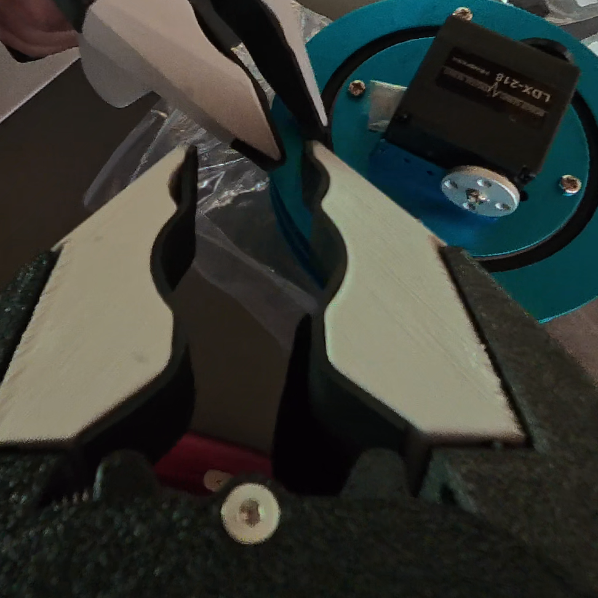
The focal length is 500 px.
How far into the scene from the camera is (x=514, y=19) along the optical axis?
0.547ft

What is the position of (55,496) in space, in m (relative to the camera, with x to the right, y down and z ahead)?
(-0.030, 0.022, 0.063)

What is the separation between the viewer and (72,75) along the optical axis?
235mm

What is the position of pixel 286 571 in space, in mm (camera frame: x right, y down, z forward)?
(-2, 24, 54)

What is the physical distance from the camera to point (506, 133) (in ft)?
0.425

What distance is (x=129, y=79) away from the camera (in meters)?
0.140

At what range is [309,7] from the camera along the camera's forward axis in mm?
251

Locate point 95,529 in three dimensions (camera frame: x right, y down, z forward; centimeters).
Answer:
(-2.1, 2.2, 5.5)

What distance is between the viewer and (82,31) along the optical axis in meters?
0.113

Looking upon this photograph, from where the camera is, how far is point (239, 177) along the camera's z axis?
224 mm

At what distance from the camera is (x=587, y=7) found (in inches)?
10.06

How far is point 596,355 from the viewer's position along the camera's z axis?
0.220m
